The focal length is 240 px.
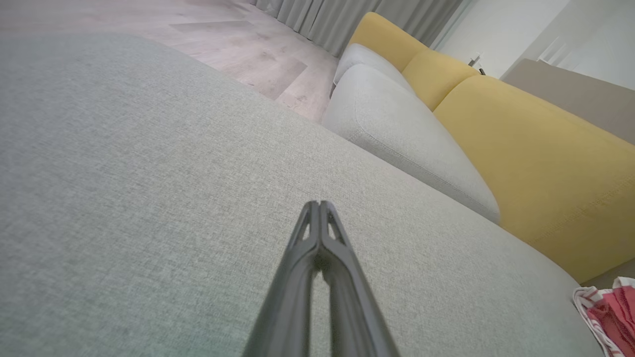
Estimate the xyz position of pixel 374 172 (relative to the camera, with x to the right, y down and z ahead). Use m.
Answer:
(0.079, -0.023, 0.334)

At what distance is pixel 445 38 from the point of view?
2.710 m

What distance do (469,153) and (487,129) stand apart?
12.7 cm

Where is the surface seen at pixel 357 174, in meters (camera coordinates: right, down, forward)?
(0.051, -0.019, 0.306)

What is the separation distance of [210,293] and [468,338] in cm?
20.7

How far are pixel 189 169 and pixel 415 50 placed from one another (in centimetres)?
282.8

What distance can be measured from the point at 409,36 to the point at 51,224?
3.014 m

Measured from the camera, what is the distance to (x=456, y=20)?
8.811ft

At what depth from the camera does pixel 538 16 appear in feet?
4.842

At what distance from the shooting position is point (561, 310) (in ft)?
1.067

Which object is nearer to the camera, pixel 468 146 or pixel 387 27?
pixel 468 146

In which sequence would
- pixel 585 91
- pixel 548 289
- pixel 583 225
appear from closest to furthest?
pixel 548 289
pixel 583 225
pixel 585 91

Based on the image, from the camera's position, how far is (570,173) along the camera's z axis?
0.642 m

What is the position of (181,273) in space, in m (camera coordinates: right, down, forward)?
(-0.073, 0.046, 0.130)

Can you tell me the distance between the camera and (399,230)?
0.255 meters

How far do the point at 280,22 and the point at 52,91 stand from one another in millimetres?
3577

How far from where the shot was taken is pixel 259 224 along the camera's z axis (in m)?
0.176

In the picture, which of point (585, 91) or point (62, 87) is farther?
point (585, 91)

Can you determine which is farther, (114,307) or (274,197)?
(274,197)

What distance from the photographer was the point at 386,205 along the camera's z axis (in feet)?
0.925

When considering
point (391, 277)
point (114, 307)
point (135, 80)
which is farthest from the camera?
point (135, 80)

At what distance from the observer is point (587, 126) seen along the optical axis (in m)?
0.705

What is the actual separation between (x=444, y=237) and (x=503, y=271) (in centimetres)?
10.2
